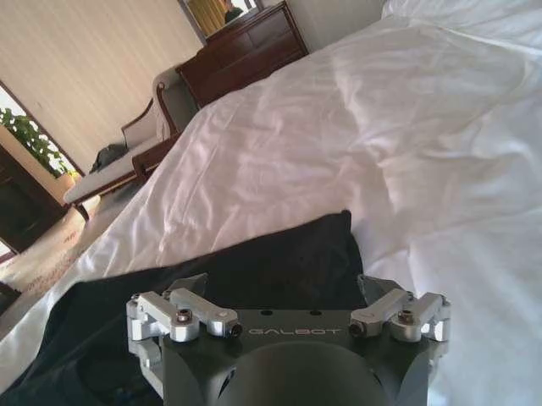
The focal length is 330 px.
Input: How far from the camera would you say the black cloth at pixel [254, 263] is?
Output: 0.429 meters
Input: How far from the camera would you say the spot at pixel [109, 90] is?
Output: 3.753 meters
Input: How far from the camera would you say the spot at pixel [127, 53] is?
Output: 3.524 meters
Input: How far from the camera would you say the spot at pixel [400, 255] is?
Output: 0.342 meters
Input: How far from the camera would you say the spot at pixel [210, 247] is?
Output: 0.557 meters
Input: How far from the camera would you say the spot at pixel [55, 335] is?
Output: 0.506 meters
